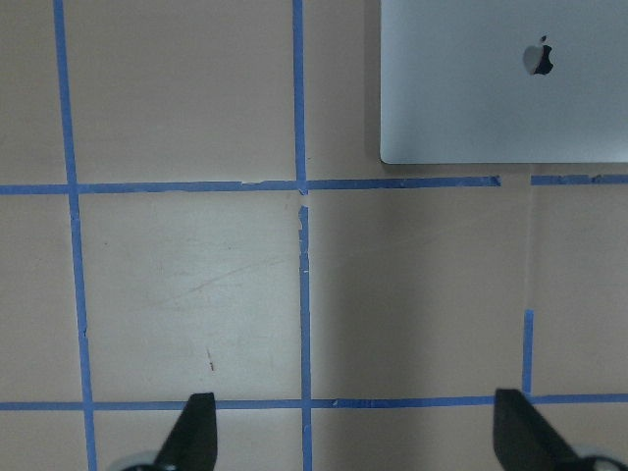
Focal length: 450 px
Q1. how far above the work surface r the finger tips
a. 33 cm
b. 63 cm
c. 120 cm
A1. a

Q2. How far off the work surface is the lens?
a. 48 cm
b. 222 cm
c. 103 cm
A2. a

